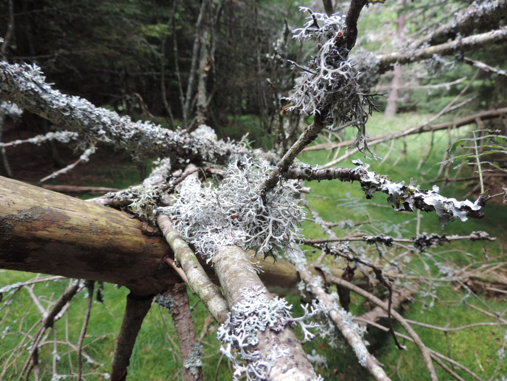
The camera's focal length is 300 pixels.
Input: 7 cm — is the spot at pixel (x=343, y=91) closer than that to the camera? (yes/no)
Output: No
